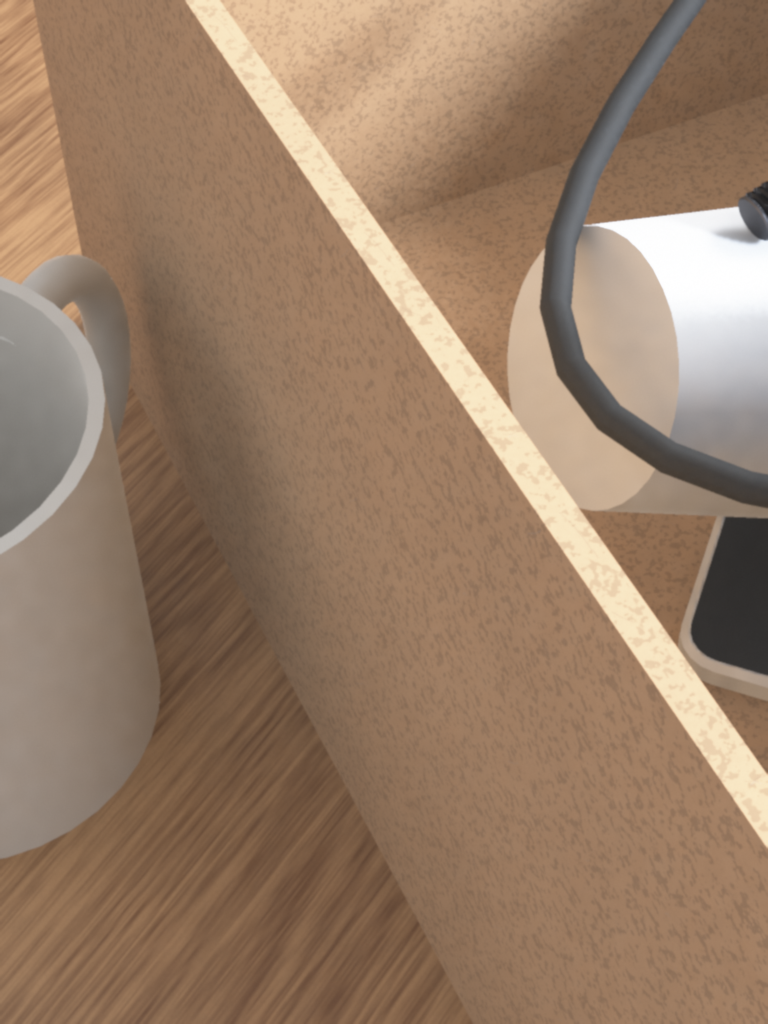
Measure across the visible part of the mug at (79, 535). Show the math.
Actual size ≈ 12.1 cm
Edges: (79, 823), (80, 255)
Size in pixels = √((80 − 79)² + (823 − 255)²) = 568 px
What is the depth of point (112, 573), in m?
0.347
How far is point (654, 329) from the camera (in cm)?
32.7
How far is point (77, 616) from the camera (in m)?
0.338
